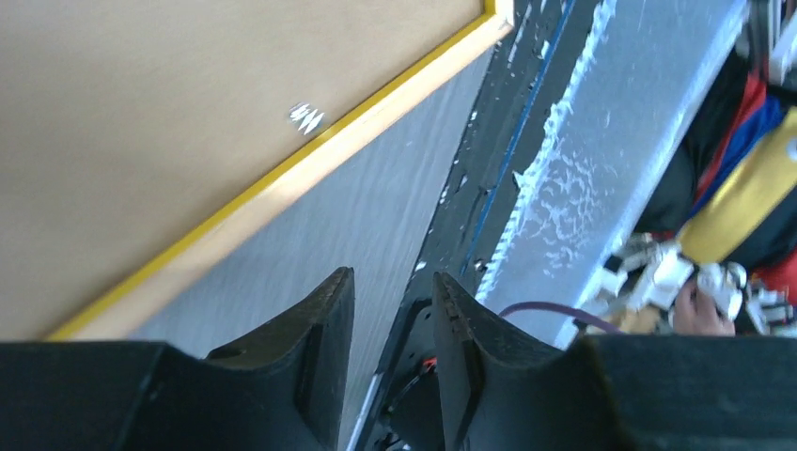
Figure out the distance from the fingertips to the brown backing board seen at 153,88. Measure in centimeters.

About 10 cm.

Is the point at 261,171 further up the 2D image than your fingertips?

Yes.

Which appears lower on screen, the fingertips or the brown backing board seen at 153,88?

The fingertips.

